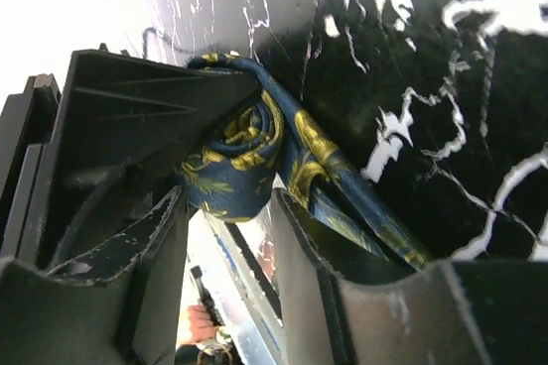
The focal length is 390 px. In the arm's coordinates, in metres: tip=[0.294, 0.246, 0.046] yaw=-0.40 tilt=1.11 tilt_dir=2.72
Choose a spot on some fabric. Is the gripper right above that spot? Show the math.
Fabric: pixel (275, 138)
Where the gripper would land: (292, 166)
Gap right in the image ~ -0.011 m
Gap up in the image ~ 0.006 m
Image right, in the arm's axes = (cos(yaw), sin(yaw)) = (cos(-0.40), sin(-0.40)) = (0.921, -0.389)
Image up, in the arm's axes = (-sin(yaw), cos(yaw)) = (0.389, 0.921)
Move = gap right * image right + gap up * image up = -0.011 * (0.921, -0.389) + 0.006 * (0.389, 0.921) = (-0.008, 0.010) m
Goal = tip + move = (0.294, 0.246) + (-0.008, 0.010) = (0.286, 0.256) m
Length of the move = sqrt((-0.008)**2 + 0.010**2) = 0.013 m
Lined up (within 0.02 m)? 0.013 < 0.02, so yes
